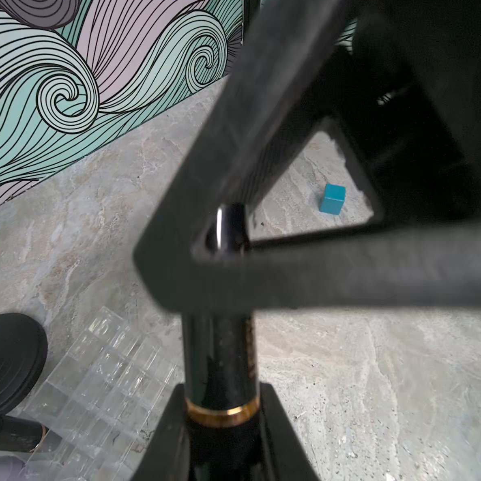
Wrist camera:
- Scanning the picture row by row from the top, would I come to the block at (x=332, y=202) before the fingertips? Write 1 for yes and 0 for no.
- 1.
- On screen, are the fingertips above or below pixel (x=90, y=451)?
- The fingertips appear above pixel (x=90, y=451) in the camera image.
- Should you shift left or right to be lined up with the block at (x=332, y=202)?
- Easy: right.
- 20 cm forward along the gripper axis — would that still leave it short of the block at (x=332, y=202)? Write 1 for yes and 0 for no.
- 1
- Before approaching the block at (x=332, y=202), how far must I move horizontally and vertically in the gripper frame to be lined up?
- Move the gripper 16.4 cm to the right and 4.8 cm down.
